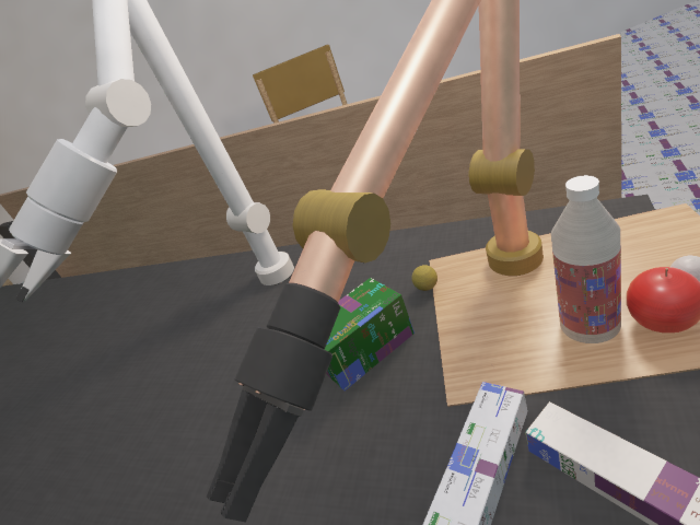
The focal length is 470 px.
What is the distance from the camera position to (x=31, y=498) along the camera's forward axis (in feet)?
2.130

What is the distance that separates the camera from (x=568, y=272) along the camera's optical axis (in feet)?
1.680

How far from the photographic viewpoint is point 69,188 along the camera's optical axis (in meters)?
0.543

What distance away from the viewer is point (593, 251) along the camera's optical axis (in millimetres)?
481

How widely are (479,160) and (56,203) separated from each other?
1.729 feet

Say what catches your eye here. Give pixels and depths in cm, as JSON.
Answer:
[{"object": "box", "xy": [366, 331], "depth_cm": 61.2}, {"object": "ball", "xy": [424, 278], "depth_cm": 70.6}, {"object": "bottle", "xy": [587, 265], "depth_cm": 49.2}]

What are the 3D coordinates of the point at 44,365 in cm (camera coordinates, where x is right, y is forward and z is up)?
(-60.6, 92.6, -20.5)

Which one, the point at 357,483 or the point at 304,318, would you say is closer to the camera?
the point at 304,318

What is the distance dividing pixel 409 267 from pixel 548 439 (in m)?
0.397

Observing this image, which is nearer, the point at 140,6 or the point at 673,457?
the point at 673,457

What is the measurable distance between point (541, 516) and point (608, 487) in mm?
65

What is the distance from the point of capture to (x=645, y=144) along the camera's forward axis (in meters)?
2.266

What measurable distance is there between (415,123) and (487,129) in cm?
20.2

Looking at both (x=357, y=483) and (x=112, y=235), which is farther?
(x=112, y=235)

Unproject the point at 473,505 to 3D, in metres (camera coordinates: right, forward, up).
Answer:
(0.110, 0.418, -0.218)

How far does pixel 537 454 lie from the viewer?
469mm

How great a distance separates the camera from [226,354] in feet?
2.516

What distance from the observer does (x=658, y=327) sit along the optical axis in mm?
513
